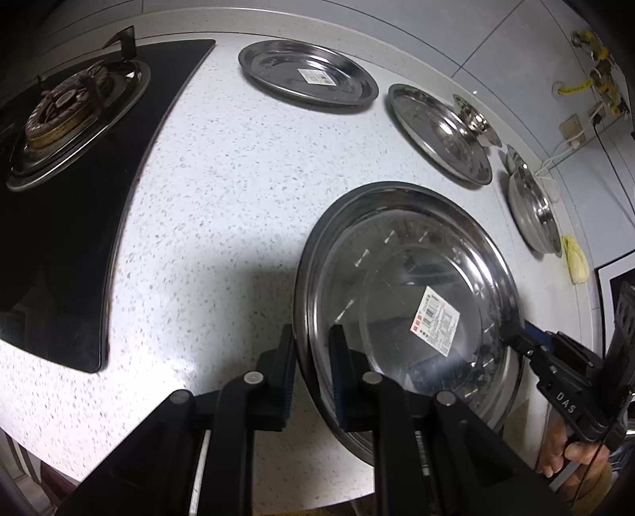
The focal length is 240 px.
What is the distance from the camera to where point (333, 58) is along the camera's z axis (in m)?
0.245

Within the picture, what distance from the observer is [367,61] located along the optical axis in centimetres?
30.6

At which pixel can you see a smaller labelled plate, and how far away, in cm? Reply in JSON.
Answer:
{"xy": [307, 73], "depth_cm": 23.2}

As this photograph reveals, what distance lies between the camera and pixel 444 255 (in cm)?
18.2

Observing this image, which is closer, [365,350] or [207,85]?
[365,350]

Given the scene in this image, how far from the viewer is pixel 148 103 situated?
14.7 centimetres

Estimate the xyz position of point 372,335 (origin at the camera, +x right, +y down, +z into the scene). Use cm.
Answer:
(3.5, 4.2, 14.1)

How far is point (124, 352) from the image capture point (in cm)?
10.2

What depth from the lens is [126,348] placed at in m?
0.103

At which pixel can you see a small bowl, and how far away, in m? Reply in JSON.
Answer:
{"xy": [474, 118], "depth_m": 0.327}

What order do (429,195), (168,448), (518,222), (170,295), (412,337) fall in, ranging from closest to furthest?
(168,448) → (170,295) → (412,337) → (429,195) → (518,222)

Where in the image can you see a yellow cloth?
(575, 258)

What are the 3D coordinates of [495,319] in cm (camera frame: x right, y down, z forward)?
(15.7, 4.6, 16.6)

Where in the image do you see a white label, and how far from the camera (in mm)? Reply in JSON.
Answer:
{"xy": [436, 321], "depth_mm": 156}

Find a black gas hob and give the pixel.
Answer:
(71, 158)

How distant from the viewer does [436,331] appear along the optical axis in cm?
15.3

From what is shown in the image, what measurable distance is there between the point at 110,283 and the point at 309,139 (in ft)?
0.617

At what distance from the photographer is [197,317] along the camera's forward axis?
4.86 inches

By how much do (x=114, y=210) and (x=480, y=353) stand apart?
0.939ft

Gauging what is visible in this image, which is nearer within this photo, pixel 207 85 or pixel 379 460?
pixel 379 460

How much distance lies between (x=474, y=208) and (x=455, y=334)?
17.9 centimetres

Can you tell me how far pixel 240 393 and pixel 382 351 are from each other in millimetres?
97

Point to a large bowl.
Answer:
(535, 206)
